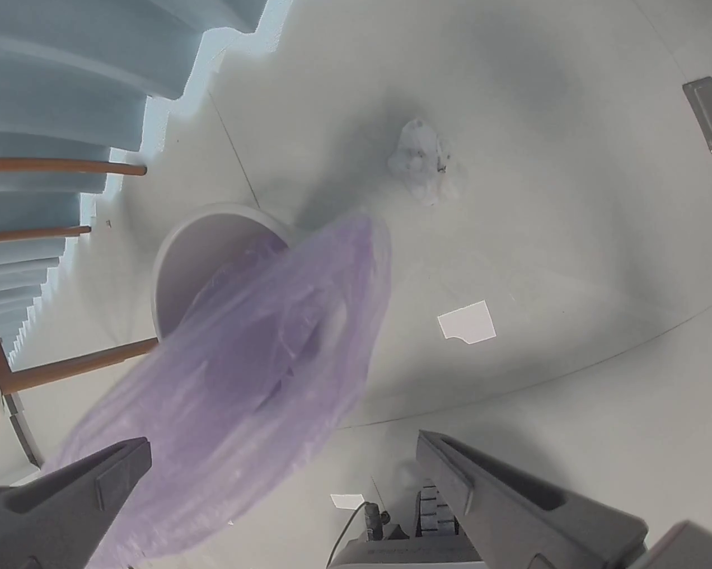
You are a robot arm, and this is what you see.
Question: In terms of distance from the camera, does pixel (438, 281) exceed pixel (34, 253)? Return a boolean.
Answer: false

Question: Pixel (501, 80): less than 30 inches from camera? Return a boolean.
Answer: true

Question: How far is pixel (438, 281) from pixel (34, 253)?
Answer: 46.5 inches

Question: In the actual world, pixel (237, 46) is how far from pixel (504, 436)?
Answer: 31.7 inches

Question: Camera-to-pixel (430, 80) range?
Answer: 14.9 inches

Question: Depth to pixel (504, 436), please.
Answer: 15.9 inches

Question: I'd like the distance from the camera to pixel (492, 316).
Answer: 15.7 inches

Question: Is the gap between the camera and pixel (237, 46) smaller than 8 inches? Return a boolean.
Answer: false

